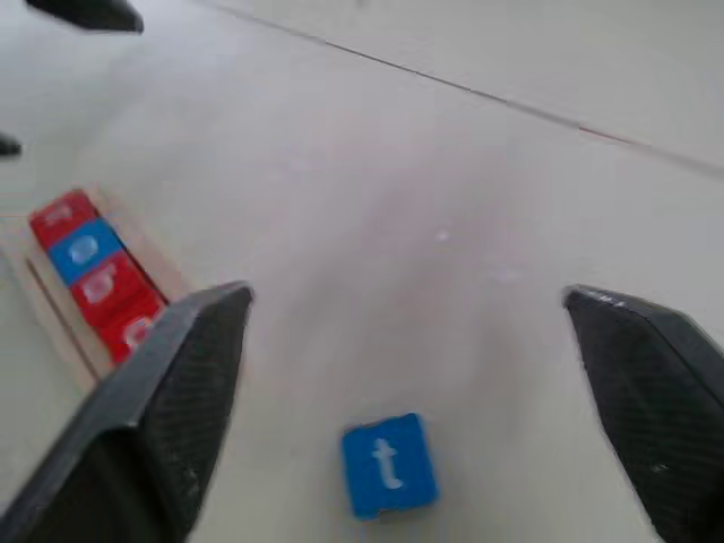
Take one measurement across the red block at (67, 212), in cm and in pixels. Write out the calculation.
Real size ≈ 3.3 cm
Edge pixels: (35, 234), (87, 199)
Size in the image = sqrt((87 - 35)^2 + (234 - 199)^2) = 63 px
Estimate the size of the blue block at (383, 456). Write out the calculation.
Real size ≈ 2.9 cm
Edge pixels: (376, 424), (397, 509)
Size in the image = sqrt((397 - 376)^2 + (509 - 424)^2) = 88 px
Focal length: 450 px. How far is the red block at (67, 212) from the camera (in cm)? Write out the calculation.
Distance = focal length * real size / size in the image = 450 * 3.3 / 63 = 23.6 cm
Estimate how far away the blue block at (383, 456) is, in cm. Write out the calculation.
Distance = focal length * real size / size in the image = 450 * 2.9 / 88 = 14.8 cm
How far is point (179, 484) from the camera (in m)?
0.062
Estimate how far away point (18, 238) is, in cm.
25.5
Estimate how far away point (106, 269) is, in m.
0.225
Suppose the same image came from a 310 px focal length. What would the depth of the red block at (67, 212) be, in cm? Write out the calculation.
Distance = focal length * real size / size in the image = 310 * 3.3 / 63 = 16.2 cm
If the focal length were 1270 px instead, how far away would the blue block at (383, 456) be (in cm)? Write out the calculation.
Distance = focal length * real size / size in the image = 1270 * 2.9 / 88 = 41.9 cm
